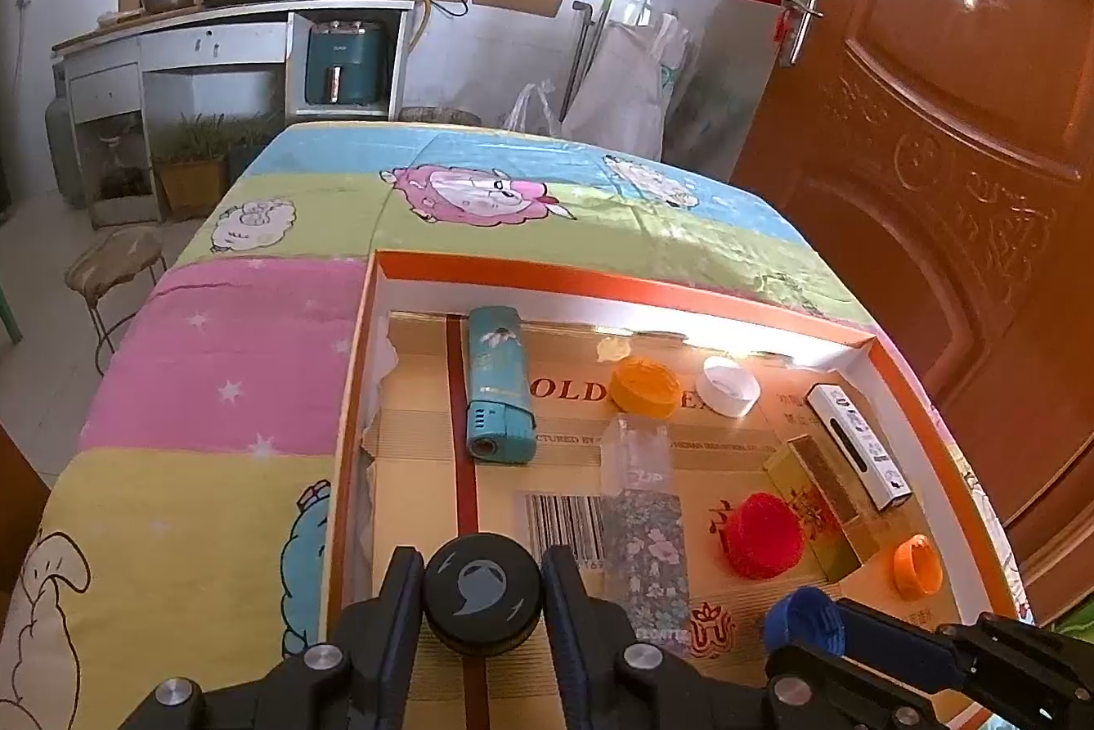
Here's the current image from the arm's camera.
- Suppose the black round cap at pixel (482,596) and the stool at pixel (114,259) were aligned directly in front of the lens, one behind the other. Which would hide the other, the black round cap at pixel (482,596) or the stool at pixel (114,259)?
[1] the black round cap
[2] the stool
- [1]
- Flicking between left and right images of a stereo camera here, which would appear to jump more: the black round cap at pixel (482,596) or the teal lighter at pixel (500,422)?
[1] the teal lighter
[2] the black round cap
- [2]
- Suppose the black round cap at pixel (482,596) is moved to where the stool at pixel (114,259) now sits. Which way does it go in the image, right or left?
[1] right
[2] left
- [2]
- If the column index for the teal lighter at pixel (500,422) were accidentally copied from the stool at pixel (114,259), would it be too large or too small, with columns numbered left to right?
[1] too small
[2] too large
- [1]
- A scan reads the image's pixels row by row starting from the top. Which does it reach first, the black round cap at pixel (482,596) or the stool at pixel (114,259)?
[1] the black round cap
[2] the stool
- [2]
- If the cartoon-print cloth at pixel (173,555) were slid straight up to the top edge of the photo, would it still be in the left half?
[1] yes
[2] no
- [1]
